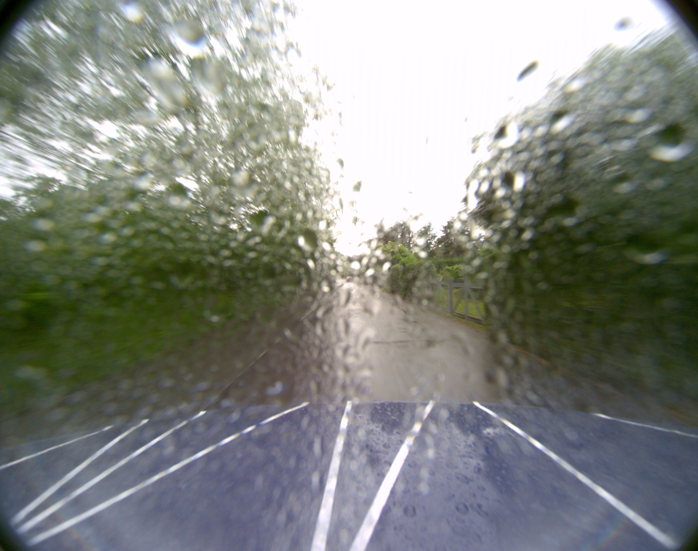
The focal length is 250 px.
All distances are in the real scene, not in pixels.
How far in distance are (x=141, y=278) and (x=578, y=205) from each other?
26.2 feet

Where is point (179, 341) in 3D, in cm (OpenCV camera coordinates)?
(-359, 133, 516)

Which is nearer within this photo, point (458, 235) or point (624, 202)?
point (624, 202)

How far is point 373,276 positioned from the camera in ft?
115

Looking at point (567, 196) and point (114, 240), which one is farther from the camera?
point (114, 240)

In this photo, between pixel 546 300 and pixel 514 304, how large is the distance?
667mm

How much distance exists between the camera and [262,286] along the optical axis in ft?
39.1

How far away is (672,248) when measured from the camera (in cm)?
241

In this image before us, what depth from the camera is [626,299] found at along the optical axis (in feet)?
9.62

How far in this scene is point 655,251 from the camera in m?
2.70

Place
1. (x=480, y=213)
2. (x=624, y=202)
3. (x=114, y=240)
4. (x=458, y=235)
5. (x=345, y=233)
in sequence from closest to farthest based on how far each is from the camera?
(x=624, y=202), (x=114, y=240), (x=480, y=213), (x=345, y=233), (x=458, y=235)

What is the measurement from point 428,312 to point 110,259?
9421mm

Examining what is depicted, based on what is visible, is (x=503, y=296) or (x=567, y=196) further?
(x=503, y=296)

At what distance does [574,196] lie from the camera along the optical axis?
118 inches

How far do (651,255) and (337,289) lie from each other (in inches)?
1112

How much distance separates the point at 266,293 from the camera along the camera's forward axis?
38.2 ft

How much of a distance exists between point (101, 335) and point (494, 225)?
265 inches

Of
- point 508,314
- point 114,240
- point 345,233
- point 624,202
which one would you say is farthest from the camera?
point 345,233

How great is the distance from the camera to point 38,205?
2.97 metres

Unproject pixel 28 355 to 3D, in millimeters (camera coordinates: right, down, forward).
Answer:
(-3977, 948, 3032)

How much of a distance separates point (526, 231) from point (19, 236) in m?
6.87

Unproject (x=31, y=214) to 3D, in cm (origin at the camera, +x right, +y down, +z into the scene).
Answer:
(-375, -76, 288)

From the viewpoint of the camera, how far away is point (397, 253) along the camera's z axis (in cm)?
2811
